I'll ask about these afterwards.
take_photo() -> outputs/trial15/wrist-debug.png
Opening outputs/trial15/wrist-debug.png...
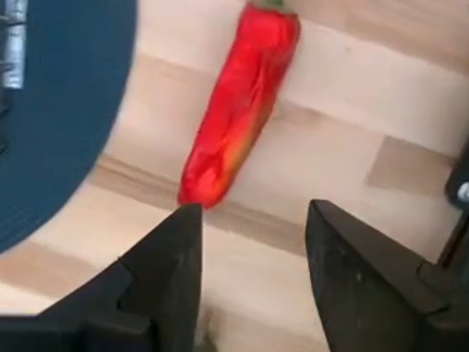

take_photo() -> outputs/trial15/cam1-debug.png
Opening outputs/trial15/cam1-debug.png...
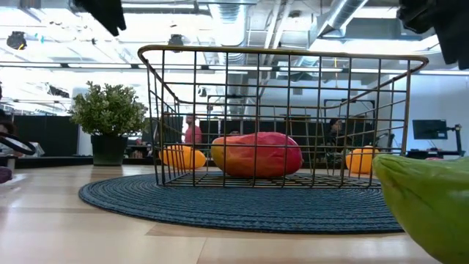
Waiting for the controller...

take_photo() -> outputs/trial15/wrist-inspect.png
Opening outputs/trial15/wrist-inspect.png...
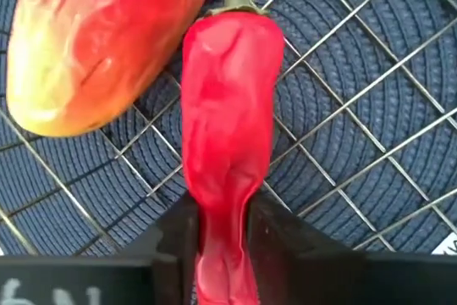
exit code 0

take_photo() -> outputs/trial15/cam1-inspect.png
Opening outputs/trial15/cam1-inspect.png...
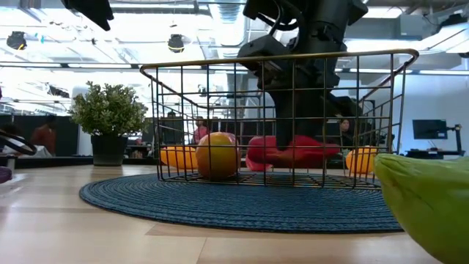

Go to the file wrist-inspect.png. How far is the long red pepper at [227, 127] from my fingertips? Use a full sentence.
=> From the end effector fingertips to the long red pepper at [227, 127] it is 1.4 in.
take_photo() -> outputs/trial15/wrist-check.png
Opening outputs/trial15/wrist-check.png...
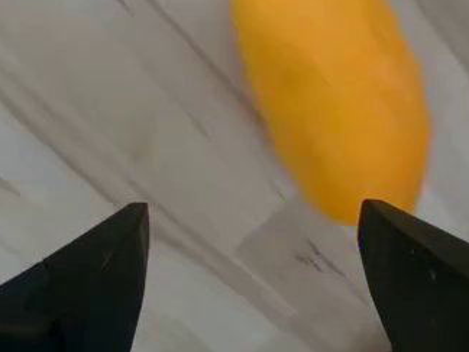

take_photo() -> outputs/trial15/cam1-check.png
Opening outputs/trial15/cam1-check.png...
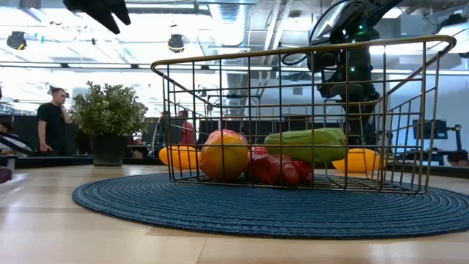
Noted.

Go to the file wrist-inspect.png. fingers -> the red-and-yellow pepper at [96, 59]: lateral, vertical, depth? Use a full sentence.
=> For the jaws to reach the red-and-yellow pepper at [96, 59], they need to travel 1.8 in left, 2.1 in up and 0.2 in forward.
